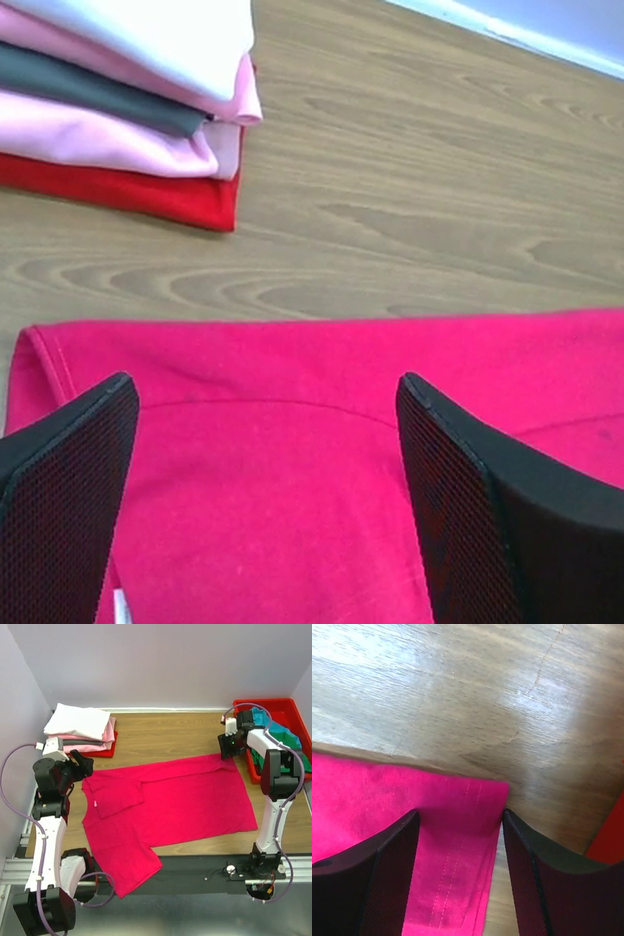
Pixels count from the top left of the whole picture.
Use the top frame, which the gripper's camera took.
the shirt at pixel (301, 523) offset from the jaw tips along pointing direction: 51 millimetres
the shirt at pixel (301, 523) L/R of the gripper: right
